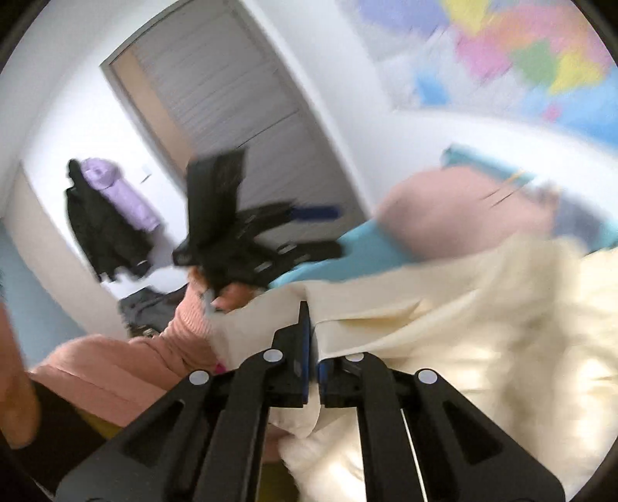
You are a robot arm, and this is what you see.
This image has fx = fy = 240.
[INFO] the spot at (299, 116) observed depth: 1.3 m.
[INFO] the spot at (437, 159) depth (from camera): 0.5 m.
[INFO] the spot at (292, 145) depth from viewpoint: 1.4 m.
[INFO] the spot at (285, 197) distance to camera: 1.6 m.
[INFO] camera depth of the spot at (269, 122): 1.3 m.
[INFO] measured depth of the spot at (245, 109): 1.3 m.
